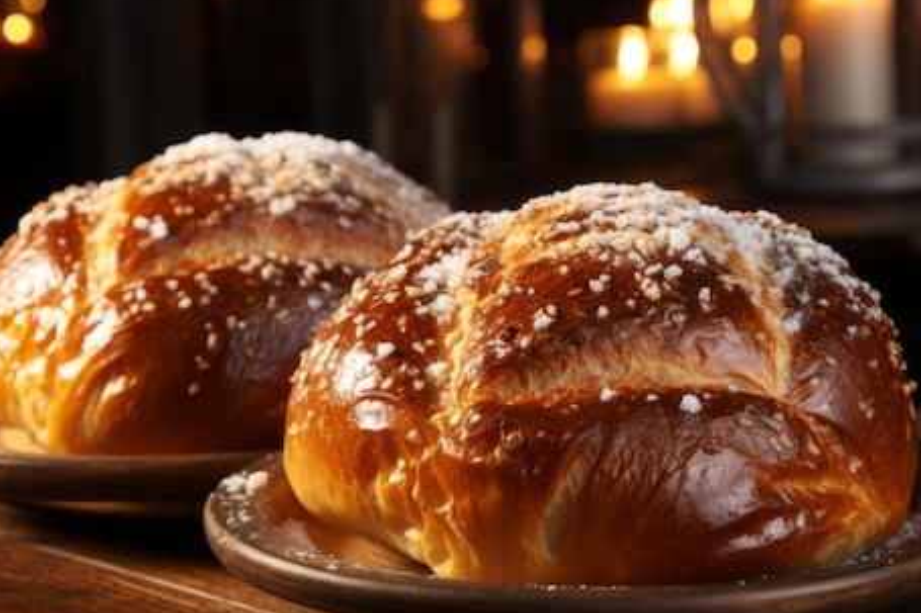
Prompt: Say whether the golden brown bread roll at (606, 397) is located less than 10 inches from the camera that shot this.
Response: nope

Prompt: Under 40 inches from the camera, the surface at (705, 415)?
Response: yep

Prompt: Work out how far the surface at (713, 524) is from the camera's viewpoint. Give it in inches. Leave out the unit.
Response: 22.8

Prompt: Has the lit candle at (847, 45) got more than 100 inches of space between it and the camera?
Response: nope

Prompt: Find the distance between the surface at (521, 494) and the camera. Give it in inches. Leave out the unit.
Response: 22.9

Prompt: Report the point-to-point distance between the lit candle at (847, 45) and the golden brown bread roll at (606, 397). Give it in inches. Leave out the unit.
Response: 38.9

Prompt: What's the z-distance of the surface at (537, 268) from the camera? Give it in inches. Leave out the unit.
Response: 24.5

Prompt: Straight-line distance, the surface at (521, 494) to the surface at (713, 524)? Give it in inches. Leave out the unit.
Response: 1.7

